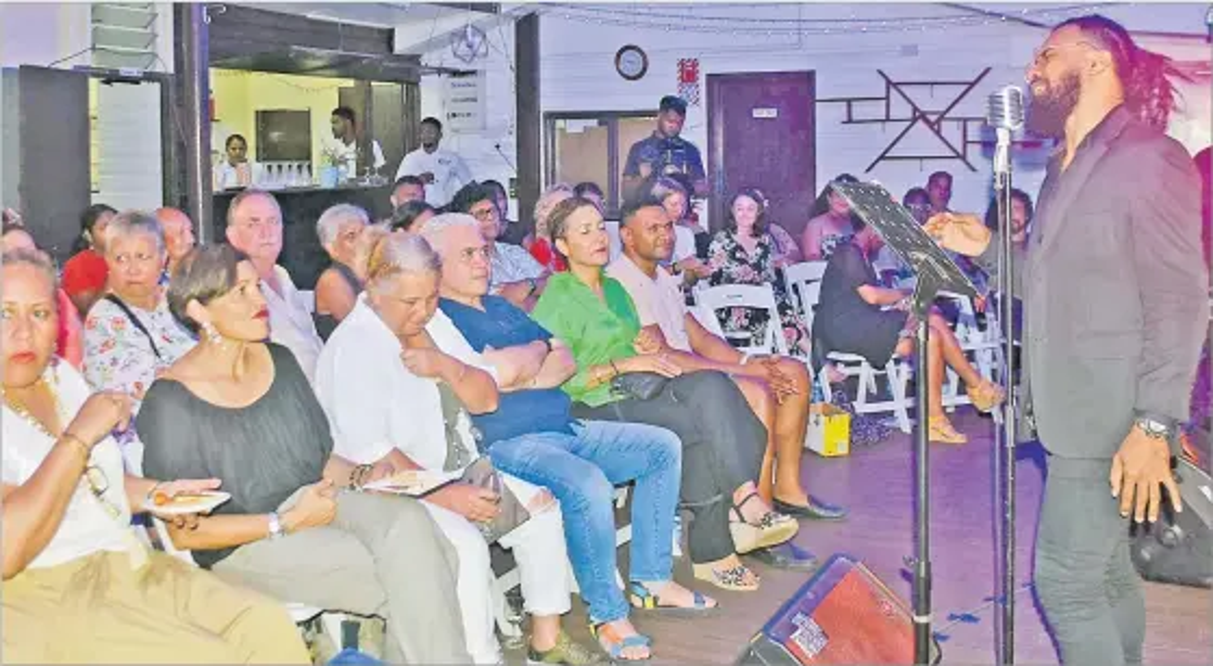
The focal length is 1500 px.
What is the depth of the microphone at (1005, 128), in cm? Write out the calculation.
Edge pixels: (1005, 86), (1005, 173)
Physical span across the line of sight: about 18.4 cm
Apparent span = 173 - 86 = 87 px
Distance from the camera = focal length * physical span / apparent span = 1500 * 18.4 / 87 = 317.2 cm
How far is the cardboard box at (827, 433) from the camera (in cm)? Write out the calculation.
Edge pixels: (827, 402), (827, 457)
Physical span across the line of sight: about 24.6 cm
Apparent span = 457 - 402 = 55 px
Distance from the camera = focal length * physical span / apparent span = 1500 * 24.6 / 55 = 670.9 cm
